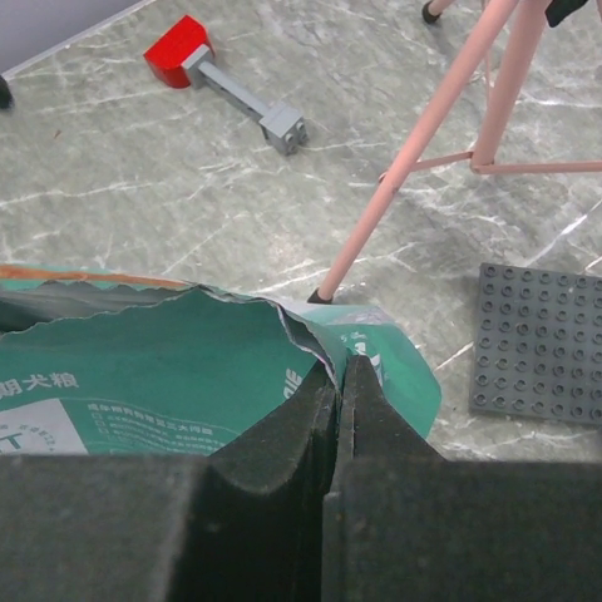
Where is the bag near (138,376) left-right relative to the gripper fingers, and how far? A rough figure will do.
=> Left by 6 cm.
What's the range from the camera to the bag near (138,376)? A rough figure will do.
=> 15 cm.
